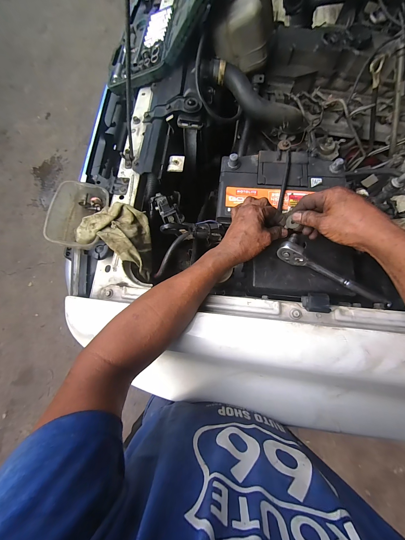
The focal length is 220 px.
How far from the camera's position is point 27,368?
1237 mm

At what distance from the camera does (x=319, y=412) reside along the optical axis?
0.346 m

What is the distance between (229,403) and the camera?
0.364 metres

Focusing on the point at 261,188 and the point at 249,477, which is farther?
the point at 261,188

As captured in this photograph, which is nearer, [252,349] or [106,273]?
[252,349]

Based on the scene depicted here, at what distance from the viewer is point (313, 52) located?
1.788 ft

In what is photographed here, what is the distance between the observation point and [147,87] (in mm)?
567

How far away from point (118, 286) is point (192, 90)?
463 millimetres

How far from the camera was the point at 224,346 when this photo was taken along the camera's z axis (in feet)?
1.058

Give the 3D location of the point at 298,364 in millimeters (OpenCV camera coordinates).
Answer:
(133, 133, 301)

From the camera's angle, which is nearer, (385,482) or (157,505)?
(157,505)

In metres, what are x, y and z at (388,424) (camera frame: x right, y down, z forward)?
(0.293, 0.244, 0.341)

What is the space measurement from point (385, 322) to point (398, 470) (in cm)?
138.4

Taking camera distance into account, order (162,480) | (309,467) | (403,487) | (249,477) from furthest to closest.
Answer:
(403,487), (309,467), (249,477), (162,480)

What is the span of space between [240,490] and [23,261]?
5.704 feet

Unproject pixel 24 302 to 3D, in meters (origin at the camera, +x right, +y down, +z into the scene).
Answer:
(-1.105, 0.200, 1.338)

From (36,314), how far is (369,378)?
1.630 meters

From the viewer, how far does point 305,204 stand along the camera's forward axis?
349 mm

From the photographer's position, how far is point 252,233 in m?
0.342

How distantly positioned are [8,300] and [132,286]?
1437 mm

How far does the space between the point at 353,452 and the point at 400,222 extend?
1292 mm

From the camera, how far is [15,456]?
17.0cm

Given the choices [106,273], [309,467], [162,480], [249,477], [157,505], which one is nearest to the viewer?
[157,505]
